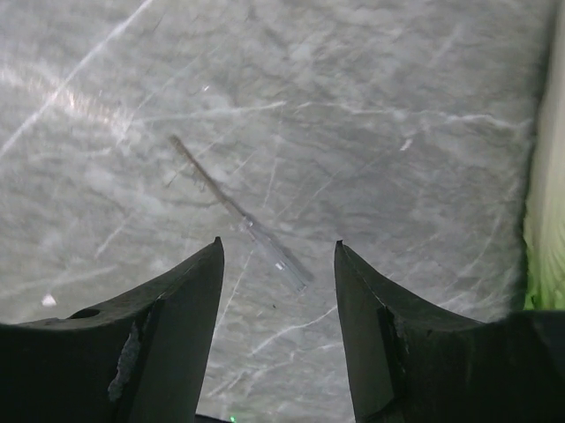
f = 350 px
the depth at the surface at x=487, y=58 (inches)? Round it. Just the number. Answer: 8
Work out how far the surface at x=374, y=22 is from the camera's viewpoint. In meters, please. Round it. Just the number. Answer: 0.19
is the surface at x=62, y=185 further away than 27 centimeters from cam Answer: nope
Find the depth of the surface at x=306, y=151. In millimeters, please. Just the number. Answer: 218
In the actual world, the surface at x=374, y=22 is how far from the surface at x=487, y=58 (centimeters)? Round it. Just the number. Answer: 7
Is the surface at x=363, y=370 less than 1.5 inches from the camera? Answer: nope
